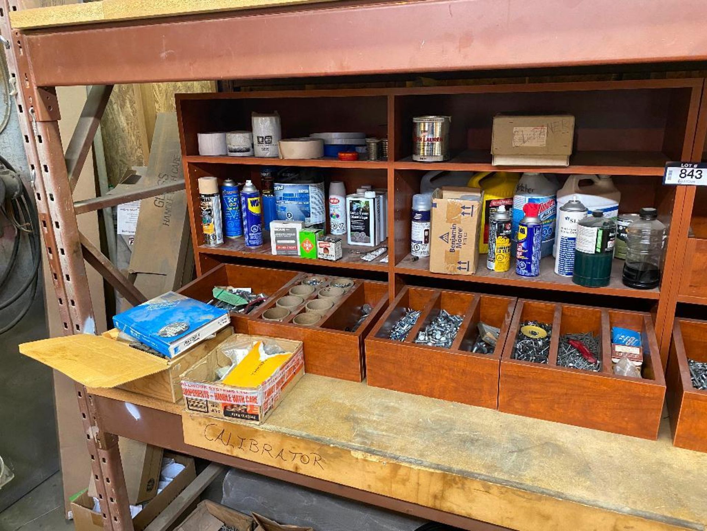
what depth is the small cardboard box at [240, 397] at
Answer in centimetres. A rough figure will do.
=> approximately 185 centimetres
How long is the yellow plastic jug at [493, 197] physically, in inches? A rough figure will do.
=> approximately 10 inches
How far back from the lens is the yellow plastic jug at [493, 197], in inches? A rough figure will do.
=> approximately 87 inches
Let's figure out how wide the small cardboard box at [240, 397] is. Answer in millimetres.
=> approximately 227 millimetres
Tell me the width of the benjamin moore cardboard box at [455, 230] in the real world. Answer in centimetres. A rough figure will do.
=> approximately 13 centimetres
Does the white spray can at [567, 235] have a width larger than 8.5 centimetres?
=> no
